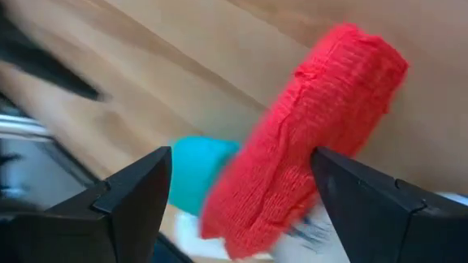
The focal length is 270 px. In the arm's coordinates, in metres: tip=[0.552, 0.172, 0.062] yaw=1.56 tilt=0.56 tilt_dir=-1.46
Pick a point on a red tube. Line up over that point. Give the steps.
Red tube: pixel (315, 133)
Spot straight below the gripper: (262, 149)
Error right in the image ≈ 0.020 m
Error up in the image ≈ 0.008 m
Image right, in the arm's axes = (cos(yaw), sin(yaw)) = (cos(1.56), sin(1.56)) = (0.011, 1.000)
Image up, in the arm's axes = (-sin(yaw), cos(yaw)) = (-1.000, 0.011)
Move = error right * image right + error up * image up = 0.020 * (0.011, 1.000) + 0.008 * (-1.000, 0.011) = (-0.008, 0.020) m
Target = tip + move = (0.552, 0.172) + (-0.008, 0.020) = (0.544, 0.192) m
Length of the move = sqrt((-0.008)^2 + 0.020^2) = 0.022 m
Lined up already (within 0.02 m)? 0.022 >= 0.02, so no
